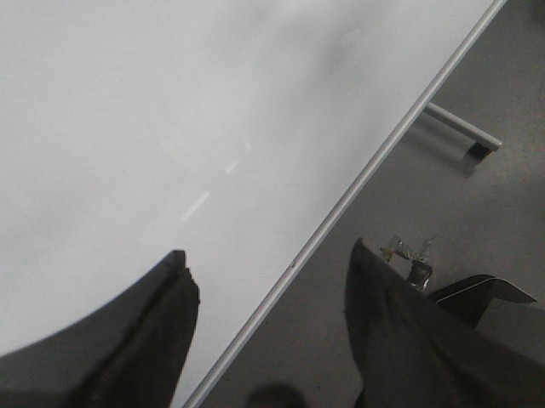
what depth is the spot at (459, 115) at
(in inches) It's 48.5 inches away.
Find the distance between the spot at (275, 34) and the camera. (in inches) Roughly 13.5 inches.
What is the true 3D distance from the spot at (181, 185) to the spot at (288, 121) (inches)? Looks like 4.5 inches.
Which is at a greater distance from the camera, the spot at (260, 367) or the spot at (477, 390)? The spot at (260, 367) is more distant.
From this vantage point, how far off is the spot at (288, 121) (inches)? About 14.9 inches.
What's the camera's distance to the spot at (181, 185) (inches)? 12.9 inches, roughly.
Work out how far the spot at (113, 256) is from the camera's viewpoint. (in inches) About 12.2 inches.
